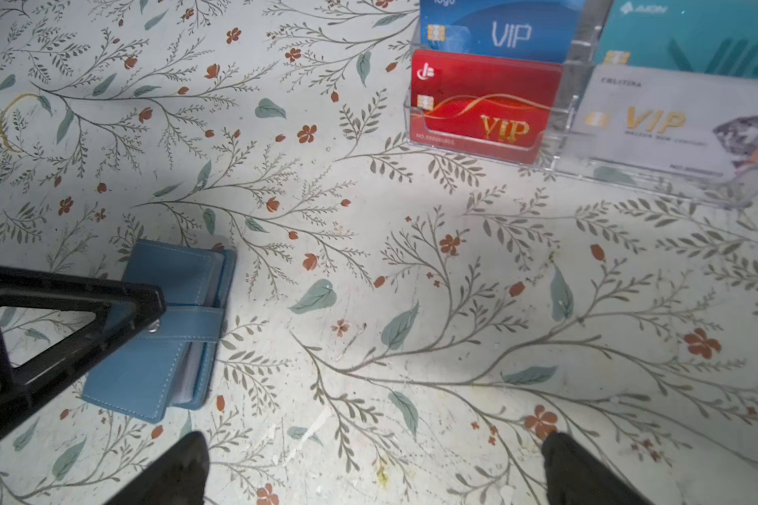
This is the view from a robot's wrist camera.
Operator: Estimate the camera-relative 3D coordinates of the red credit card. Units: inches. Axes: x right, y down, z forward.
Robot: (2.5, -3.5, 8.1)
